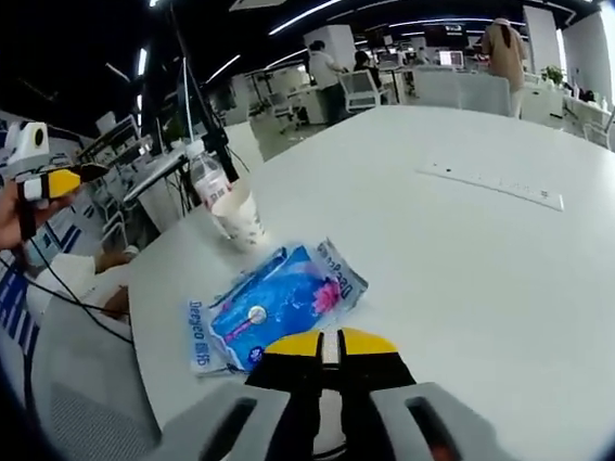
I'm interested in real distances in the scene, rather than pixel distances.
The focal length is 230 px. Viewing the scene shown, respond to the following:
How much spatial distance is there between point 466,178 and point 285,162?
46.8 cm

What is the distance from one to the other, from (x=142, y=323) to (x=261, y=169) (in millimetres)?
508

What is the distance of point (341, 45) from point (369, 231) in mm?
5385

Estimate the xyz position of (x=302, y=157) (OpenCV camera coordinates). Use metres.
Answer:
(-0.017, -0.204, 0.623)

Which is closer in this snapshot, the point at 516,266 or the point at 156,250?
the point at 516,266

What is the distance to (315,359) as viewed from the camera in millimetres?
78

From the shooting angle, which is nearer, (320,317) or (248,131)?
(320,317)

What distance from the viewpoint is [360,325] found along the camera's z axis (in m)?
0.206

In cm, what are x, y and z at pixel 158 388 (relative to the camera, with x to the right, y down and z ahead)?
(-19.3, 20.0, 19.1)

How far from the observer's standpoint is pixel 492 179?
1.007ft

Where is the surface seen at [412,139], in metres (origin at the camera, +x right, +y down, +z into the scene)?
(0.276, -0.243, 0.528)

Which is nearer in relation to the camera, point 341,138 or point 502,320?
point 502,320

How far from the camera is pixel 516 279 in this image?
0.554 ft

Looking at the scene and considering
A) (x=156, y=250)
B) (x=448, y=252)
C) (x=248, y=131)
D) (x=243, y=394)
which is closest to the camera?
(x=243, y=394)

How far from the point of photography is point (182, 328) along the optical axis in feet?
0.869

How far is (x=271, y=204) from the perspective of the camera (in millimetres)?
454

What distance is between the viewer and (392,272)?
9.58 inches

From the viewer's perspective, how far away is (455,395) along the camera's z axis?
0.395ft

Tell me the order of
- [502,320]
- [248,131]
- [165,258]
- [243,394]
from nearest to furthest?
[243,394] → [502,320] → [165,258] → [248,131]

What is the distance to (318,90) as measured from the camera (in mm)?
3676

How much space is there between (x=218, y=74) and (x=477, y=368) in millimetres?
6024

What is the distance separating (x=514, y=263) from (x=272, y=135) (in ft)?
16.301

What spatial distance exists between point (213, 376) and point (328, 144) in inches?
25.21
